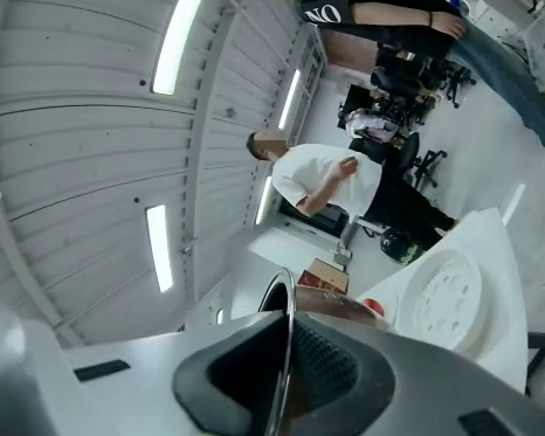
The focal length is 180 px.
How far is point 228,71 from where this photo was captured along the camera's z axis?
6.535ft

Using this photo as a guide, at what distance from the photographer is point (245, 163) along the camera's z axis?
11.193 feet

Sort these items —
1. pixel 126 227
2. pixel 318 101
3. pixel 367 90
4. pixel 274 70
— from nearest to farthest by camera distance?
pixel 126 227 < pixel 274 70 < pixel 367 90 < pixel 318 101

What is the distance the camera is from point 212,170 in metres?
2.658

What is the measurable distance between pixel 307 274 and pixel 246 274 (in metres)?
1.505

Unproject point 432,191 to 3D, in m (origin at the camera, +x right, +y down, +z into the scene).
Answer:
(1.812, -0.334, 1.549)

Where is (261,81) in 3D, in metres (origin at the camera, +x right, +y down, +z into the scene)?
(-0.235, -2.371, 2.656)

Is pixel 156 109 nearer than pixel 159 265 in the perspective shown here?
Yes

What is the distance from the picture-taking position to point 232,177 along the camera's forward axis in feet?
10.567

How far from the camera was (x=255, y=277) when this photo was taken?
13.142ft

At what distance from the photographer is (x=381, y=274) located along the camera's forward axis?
80.23 inches

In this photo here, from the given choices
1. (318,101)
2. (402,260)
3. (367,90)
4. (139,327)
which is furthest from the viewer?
(318,101)

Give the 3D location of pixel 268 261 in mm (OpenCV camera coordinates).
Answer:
(-96, 933, 3737)

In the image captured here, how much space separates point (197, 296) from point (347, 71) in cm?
626.8

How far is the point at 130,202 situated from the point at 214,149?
54.20 inches

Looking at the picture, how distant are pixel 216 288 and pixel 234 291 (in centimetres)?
71.0

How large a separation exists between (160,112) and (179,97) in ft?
0.914

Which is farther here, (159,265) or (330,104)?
(330,104)

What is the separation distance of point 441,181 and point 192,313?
15.147 ft

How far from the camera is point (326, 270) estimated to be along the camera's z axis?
3594 mm

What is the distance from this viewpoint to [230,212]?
3689 millimetres

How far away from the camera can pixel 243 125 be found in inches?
112.59

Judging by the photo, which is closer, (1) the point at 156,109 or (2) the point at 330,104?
(1) the point at 156,109
